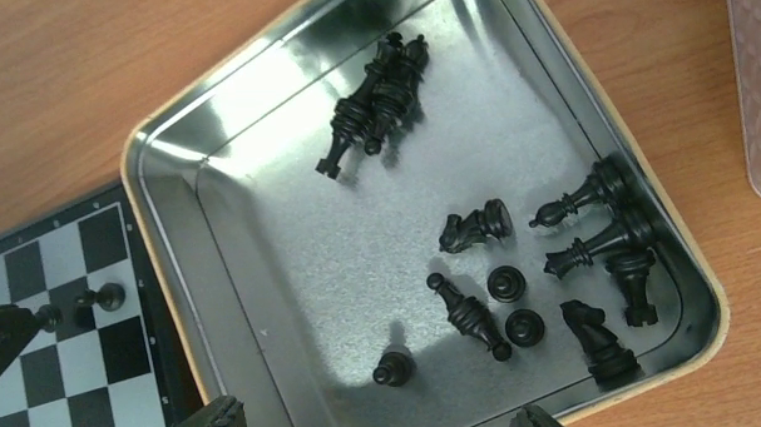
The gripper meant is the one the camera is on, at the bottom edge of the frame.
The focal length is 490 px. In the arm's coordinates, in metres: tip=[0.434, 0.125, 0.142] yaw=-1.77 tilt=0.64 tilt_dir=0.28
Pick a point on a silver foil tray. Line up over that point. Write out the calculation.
Silver foil tray: pixel (293, 271)
Where the gripper would land: (480, 350)
Error right in the picture ≈ -0.092 m
Error up in the picture ≈ 0.037 m
Picture right, in the arm's axes = (cos(yaw), sin(yaw)) = (cos(-1.77), sin(-1.77)) = (-0.198, -0.980)
Picture up, in the arm's axes = (-sin(yaw), cos(yaw)) = (0.980, -0.198)
Move = error right · picture right + error up · picture up = -0.092 · (-0.198, -0.980) + 0.037 · (0.980, -0.198) = (0.054, 0.083) m
Target = tip + move = (0.434, 0.125) + (0.054, 0.083) = (0.488, 0.208) m
Distance to move = √(0.054² + 0.083²) = 0.099 m
Lined up already (within 0.02 m)? 0.099 ≥ 0.02, so no
